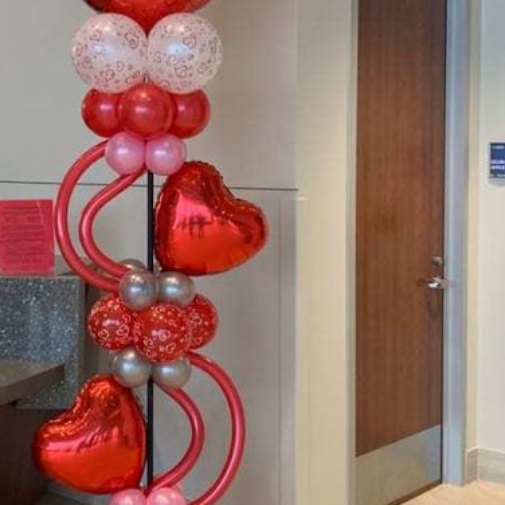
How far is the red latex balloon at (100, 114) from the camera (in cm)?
281.4
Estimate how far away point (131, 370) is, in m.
2.773
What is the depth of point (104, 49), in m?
2.734
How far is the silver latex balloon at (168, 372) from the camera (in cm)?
279.3
